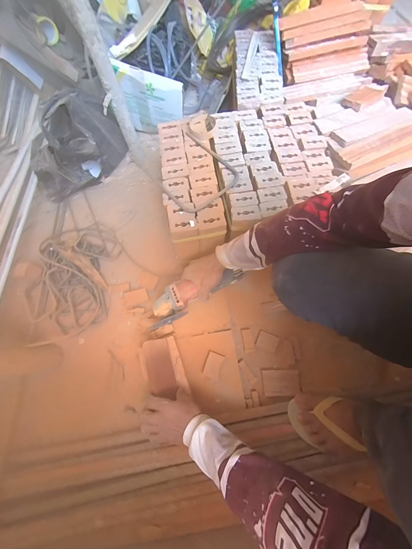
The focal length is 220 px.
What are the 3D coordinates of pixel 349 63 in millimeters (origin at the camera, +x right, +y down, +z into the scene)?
(442, -651, 677)

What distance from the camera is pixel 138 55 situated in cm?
74.9

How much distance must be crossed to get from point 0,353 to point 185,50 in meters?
1.082

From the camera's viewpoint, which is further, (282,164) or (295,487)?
(282,164)

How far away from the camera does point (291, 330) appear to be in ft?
2.041

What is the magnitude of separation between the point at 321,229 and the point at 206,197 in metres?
0.269

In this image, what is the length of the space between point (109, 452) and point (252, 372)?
393 mm

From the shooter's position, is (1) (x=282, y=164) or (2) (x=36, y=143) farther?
(2) (x=36, y=143)

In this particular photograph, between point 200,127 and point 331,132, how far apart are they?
368 millimetres

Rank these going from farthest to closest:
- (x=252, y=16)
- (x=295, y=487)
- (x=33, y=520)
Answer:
(x=252, y=16), (x=33, y=520), (x=295, y=487)

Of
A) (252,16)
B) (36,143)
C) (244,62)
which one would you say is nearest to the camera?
(244,62)

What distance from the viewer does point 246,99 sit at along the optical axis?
24.28 inches

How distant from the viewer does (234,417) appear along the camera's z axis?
54.0 cm

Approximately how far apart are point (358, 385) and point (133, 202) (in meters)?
0.875

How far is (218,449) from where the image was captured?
36.8 centimetres

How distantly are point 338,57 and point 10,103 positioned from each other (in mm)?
1144

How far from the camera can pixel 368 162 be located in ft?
1.836

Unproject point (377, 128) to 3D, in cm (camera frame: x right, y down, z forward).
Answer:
(46.4, -39.6, 59.5)

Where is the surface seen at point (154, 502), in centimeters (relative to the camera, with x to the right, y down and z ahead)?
(-11.4, 49.9, 48.1)

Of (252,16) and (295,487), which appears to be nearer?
(295,487)

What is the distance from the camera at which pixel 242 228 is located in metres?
0.510

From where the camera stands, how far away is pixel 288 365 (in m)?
0.593

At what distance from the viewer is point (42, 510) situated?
47.1 centimetres
